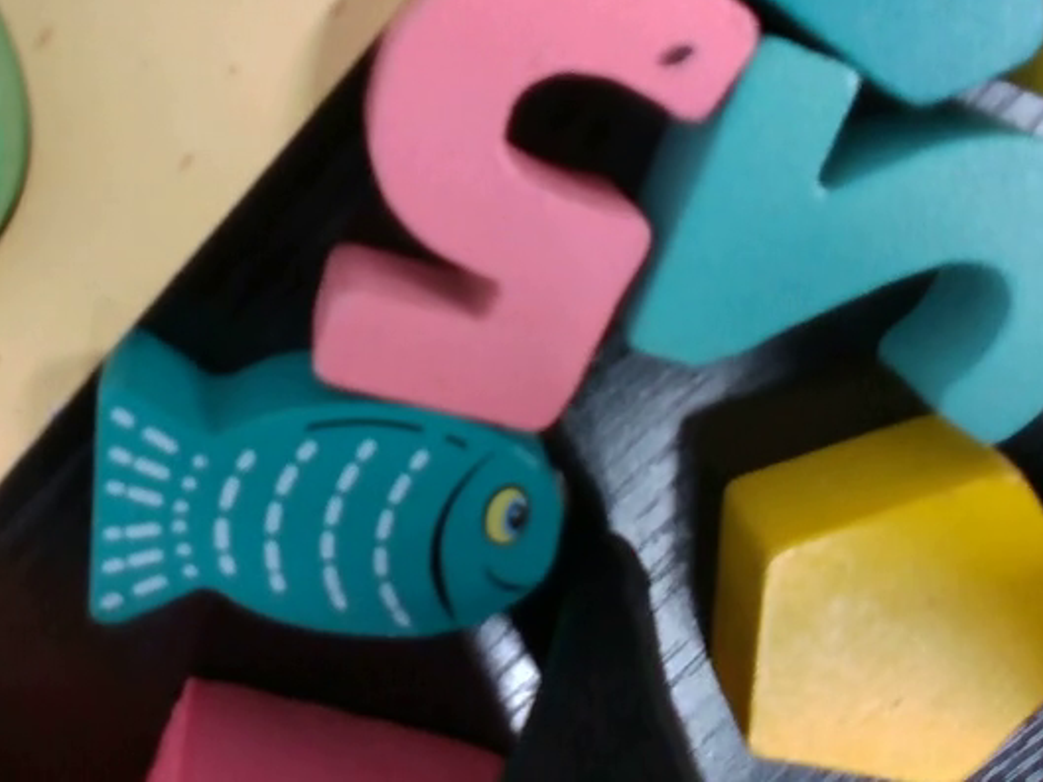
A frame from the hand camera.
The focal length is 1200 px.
Prompt: Tell me how long the teal fish is, end to end. Reply in plain English.
Response: That's around 0.037 m.

